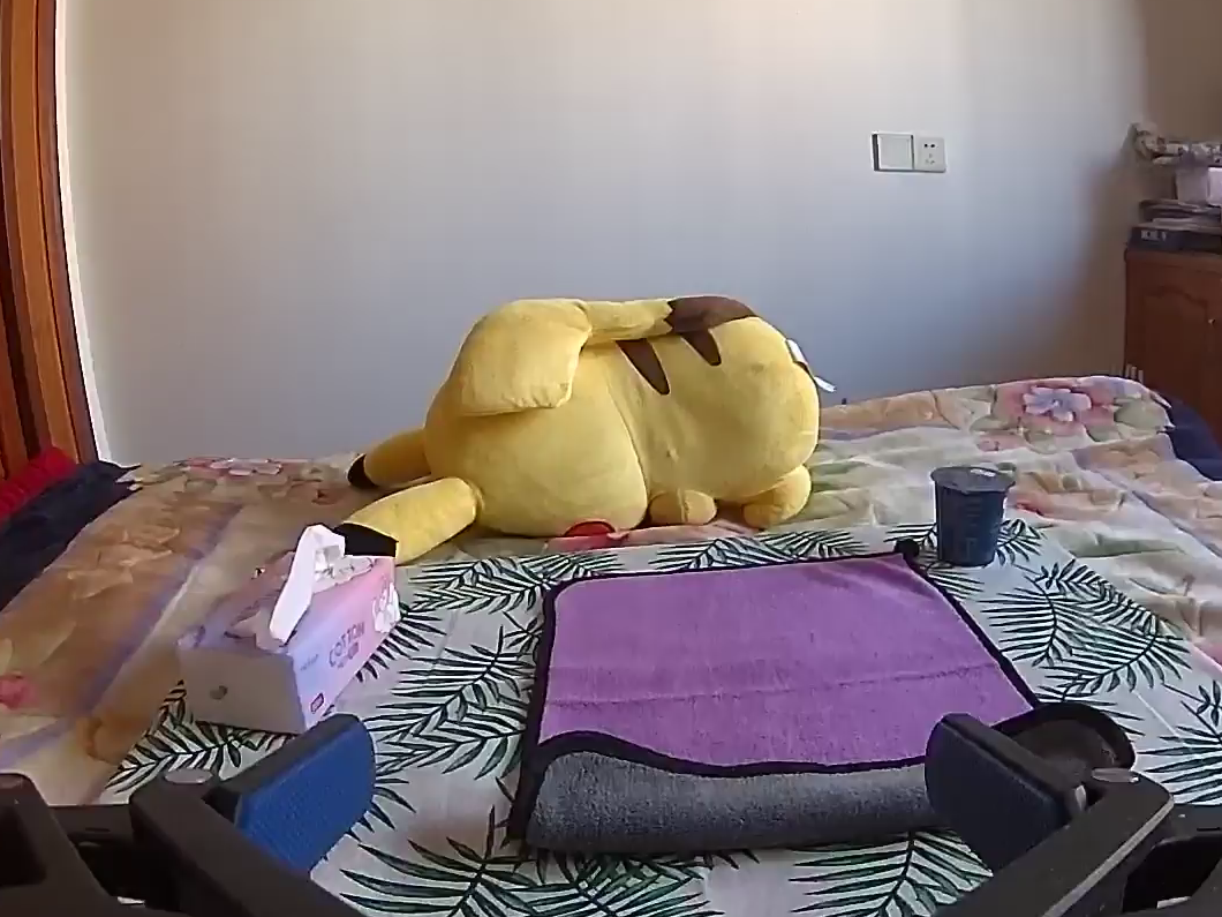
Q: is the yellow plush toy left or right of the dark blue cup in this picture?
Options: left | right
A: left
Q: If you use the dark blue cup as a reference, is the purple towel at column 764, row 659 on the left or the right in the photo?
Options: right | left
A: left
Q: Going by the photo, to move the tissue box at column 292, row 647 to where the dark blue cup is, would you go right or left?
Options: right | left
A: right
Q: If someone dragged the purple towel at column 764, row 659 to the yellow plush toy, would that drag bring the object closer to the camera or farther from it?
Options: closer | farther
A: farther
Q: When the tissue box at column 292, row 647 is the comparison point, does the yellow plush toy sit farther from the camera or closer to it?
Options: closer | farther
A: farther
Q: Measured from the camera's view, what's the offset of the purple towel at column 764, row 659 from the leaf-print cloth at column 465, row 636 in left/right, up/down and forward/back?
Options: left: 199 mm, down: 6 mm and back: 54 mm | right: 199 mm, down: 6 mm and back: 54 mm
A: right: 199 mm, down: 6 mm and back: 54 mm
